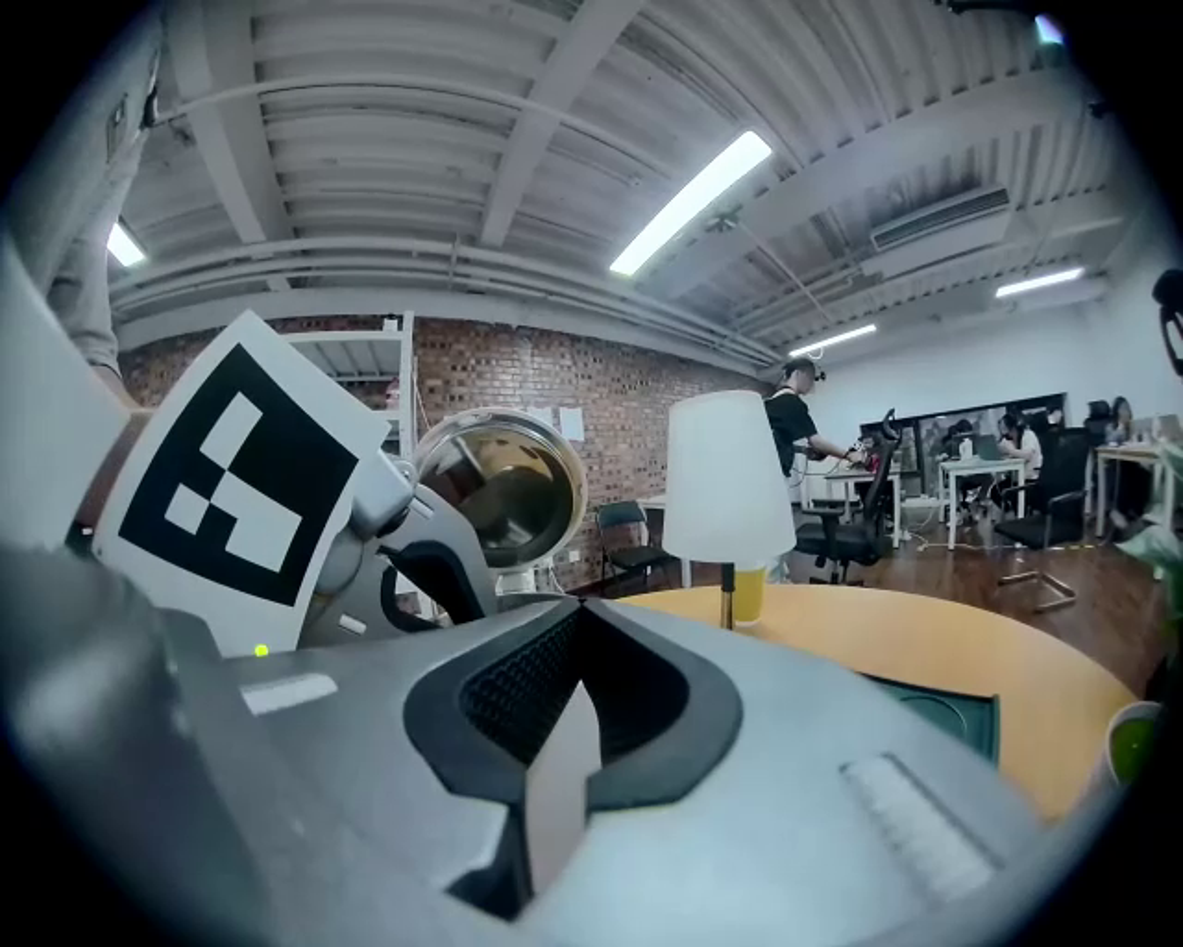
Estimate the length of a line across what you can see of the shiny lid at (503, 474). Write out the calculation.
Actual size ≈ 12.2 cm
Endpoints: (454, 415), (563, 545)
Apparent size = √((563 - 454)² + (545 - 415)²) = 170 px
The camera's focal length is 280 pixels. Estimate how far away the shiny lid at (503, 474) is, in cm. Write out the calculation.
Distance from the camera = focal length × actual size / apparent size = 280 × 12.2 / 170 = 20.1 cm
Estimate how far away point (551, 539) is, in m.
0.205
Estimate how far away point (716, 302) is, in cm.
297.0
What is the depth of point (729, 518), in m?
0.255
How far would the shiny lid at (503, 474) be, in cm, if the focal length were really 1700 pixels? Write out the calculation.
Distance from the camera = focal length × actual size / apparent size = 1700 × 12.2 / 170 = 122.0 cm
